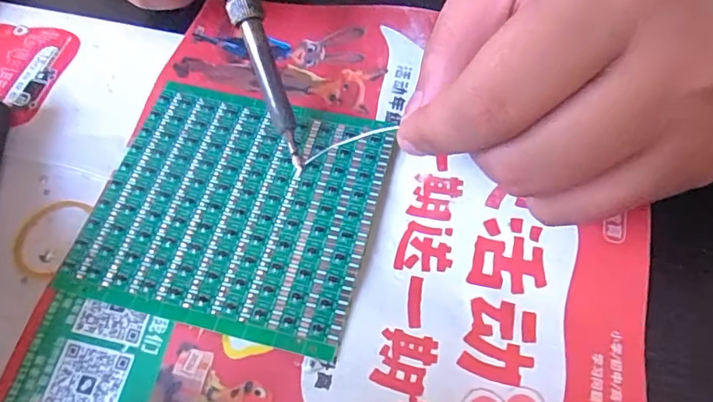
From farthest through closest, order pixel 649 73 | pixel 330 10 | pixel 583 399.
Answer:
pixel 330 10 → pixel 583 399 → pixel 649 73

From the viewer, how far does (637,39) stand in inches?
4.60

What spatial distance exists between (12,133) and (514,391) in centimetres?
21.9

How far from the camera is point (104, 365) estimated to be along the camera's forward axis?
167mm

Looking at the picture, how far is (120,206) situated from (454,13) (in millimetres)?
137

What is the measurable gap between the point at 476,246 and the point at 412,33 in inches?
4.04

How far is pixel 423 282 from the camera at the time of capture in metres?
0.177

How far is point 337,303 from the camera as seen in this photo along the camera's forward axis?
17.0cm

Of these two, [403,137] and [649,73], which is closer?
[649,73]

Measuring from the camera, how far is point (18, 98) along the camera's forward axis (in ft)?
0.744

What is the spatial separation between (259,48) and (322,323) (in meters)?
0.102

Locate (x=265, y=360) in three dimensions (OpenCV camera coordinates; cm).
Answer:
(-2.9, 5.1, 16.5)

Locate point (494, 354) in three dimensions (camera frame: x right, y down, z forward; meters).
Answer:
(0.044, 0.049, 0.165)

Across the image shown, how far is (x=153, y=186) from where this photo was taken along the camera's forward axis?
0.195 metres

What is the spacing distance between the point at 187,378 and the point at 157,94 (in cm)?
11.8

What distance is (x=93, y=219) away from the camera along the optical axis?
187 millimetres

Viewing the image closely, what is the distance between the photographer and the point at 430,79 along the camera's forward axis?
16.3 cm

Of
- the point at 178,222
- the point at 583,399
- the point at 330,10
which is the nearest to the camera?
the point at 583,399

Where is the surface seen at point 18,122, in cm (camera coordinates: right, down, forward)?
(-14.5, -3.4, 22.1)

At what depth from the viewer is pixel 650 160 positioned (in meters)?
0.132

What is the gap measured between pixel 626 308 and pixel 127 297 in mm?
166

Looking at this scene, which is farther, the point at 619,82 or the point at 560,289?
the point at 560,289

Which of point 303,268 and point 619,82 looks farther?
point 303,268
